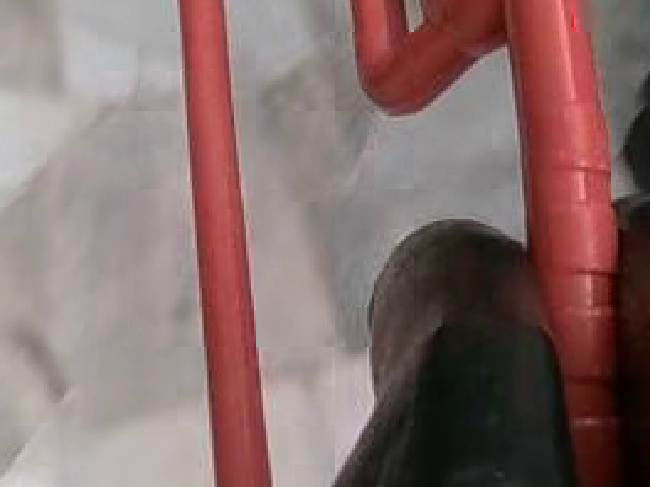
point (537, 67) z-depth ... 88 mm.
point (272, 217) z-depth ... 941 mm.
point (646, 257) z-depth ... 80 mm.
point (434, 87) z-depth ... 115 mm.
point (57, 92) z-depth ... 940 mm.
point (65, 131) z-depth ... 918 mm.
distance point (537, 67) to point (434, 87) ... 28 mm.
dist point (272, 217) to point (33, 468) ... 322 mm.
